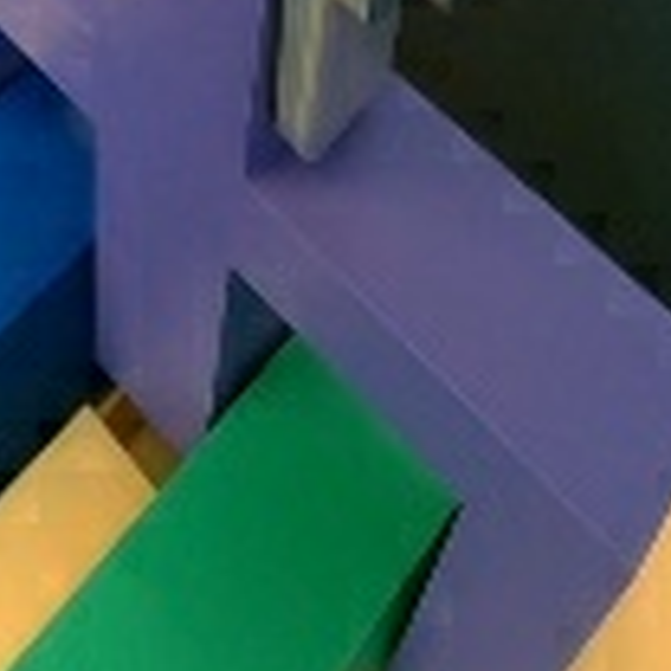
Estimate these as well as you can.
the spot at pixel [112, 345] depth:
20 cm.
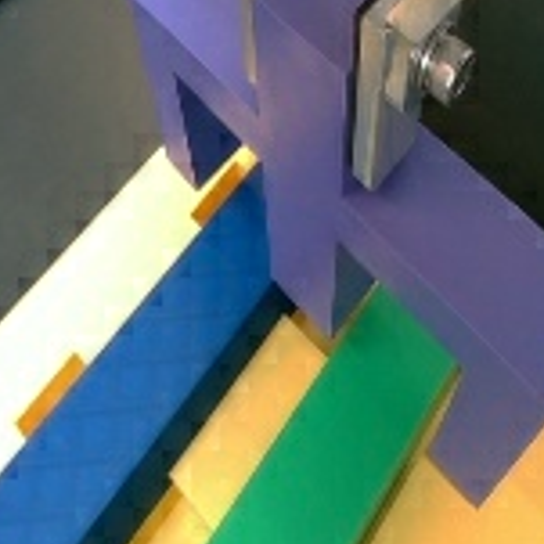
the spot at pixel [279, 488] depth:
20 cm.
